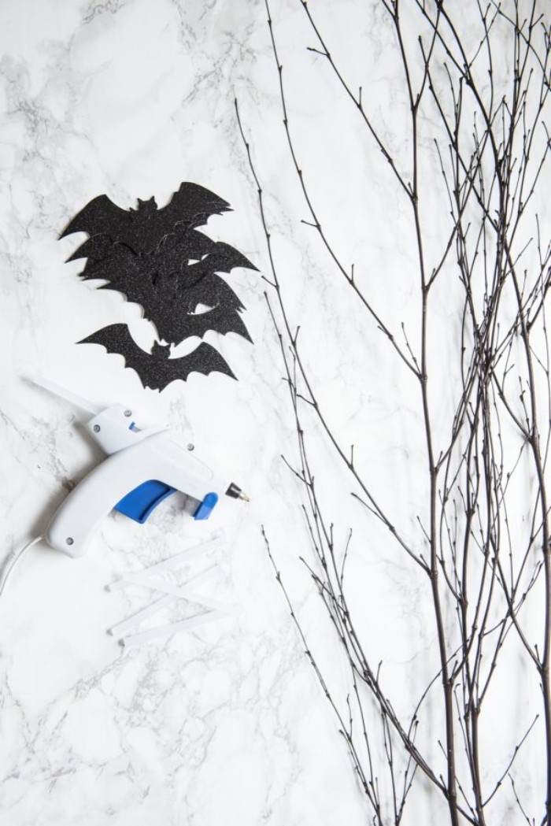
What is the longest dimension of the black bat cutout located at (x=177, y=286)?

Approx. 12.0 centimeters

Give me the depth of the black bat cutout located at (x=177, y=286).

Approx. 88.9 centimeters

